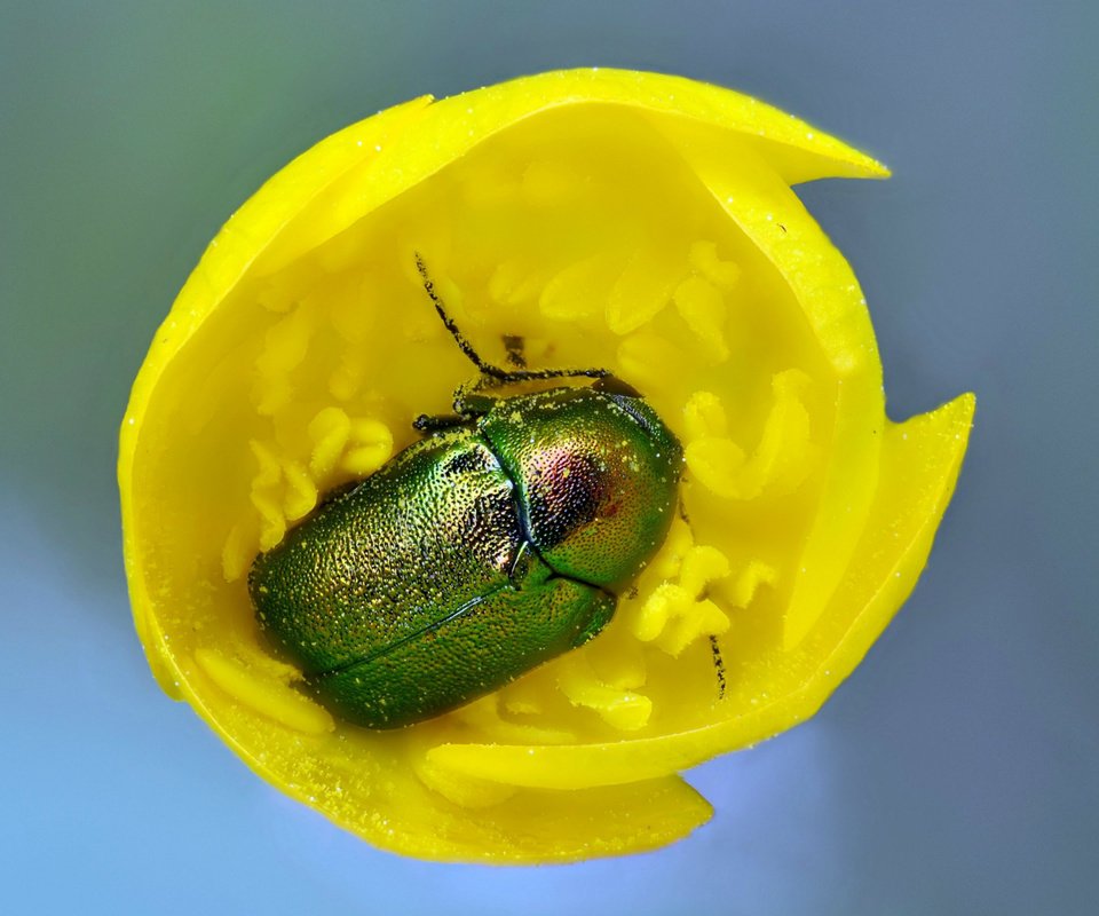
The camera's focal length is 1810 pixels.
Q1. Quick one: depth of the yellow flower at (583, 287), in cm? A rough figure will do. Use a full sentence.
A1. Looking through the camera, the yellow flower at (583, 287) is about 3cm away.

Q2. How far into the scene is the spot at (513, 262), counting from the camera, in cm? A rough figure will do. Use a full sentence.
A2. The distance from the camera to the spot at (513, 262) comes out to 3cm.

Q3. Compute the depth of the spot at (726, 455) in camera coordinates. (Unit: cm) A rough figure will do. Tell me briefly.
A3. The spot at (726, 455) appears at a camera distance of 3cm.

